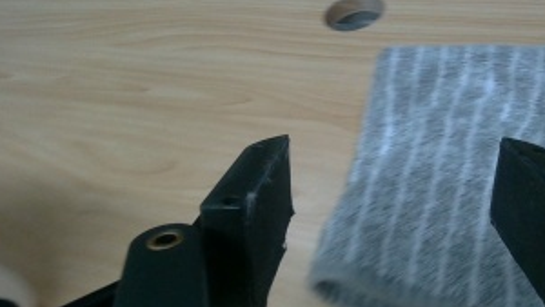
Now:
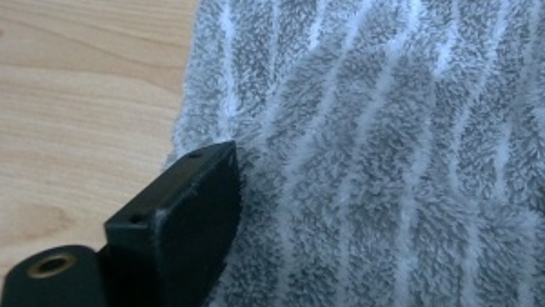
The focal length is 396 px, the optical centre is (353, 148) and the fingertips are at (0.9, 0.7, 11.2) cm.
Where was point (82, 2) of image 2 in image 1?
[292, 82]
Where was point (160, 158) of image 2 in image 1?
[346, 165]
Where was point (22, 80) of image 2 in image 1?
[265, 124]
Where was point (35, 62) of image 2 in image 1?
[270, 114]
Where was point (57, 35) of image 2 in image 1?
[280, 100]
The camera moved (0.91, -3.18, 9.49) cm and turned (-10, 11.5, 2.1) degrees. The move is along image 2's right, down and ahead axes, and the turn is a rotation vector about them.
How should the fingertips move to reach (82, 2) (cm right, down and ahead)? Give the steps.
Match in image 1: (292, 82)
Lens distortion: small
With the camera's turn undone = (292, 82) rotated by (10, -11.5, -2.1) degrees = (198, 6)
Parallax in x = 198 - 82 = 116 px
Pixels from centre = 198 - 353 = -155 px
Depth = (focal length * move right - pixels from centre * move ahead) / parallax = (396 * 0.91 - (-155) * 9.49) / 116 = (360.36 - (-1470.95)) / 116 = 1831.31 / 116 = 15.8 cm
Right of the camera = (x - centre x) * depth / focal length = (82 - 353) * 15.8 / 396 = -10.8 cm
Down from the camera = (y - centre y) * depth / focal length = (2 - 148) * 15.8 / 396 = -5.8 cm
Offset = (right, down, depth) - fingertips = (-10.8, -5.8, 15.8) - (0.9, 0.7, 11.2) = (-11.7, -6.5, 4.6) cm
Would closing now pinch that exact spot? no
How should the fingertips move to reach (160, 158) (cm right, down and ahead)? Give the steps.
Match in image 1: (346, 165)
Lens distortion: small
With the camera's turn undone = (346, 165) rotated by (10, -11.5, -2.1) degrees = (264, 97)
Parallax in x = 264 - 160 = 104 px
Pixels from centre = 264 - 353 = -89 px
Depth = (focal length * move right - pixels from centre * move ahead) / parallax = (396 * 0.91 - (-89) * 9.49) / 104 = (360.36 - (-844.61)) / 104 = 1204.97 / 104 = 11.6 cm
Right of the camera = (x - centre x) * depth / focal length = (160 - 353) * 11.6 / 396 = -5.7 cm
Down from the camera = (y - centre y) * depth / focal length = (158 - 148) * 11.6 / 396 = 0.3 cm
Offset = (right, down, depth) - fingertips = (-5.7, 0.3, 11.6) - (0.9, 0.7, 11.2) = (-6.6, -0.4, 0.4) cm
Would closing now pinch that exact spot? no
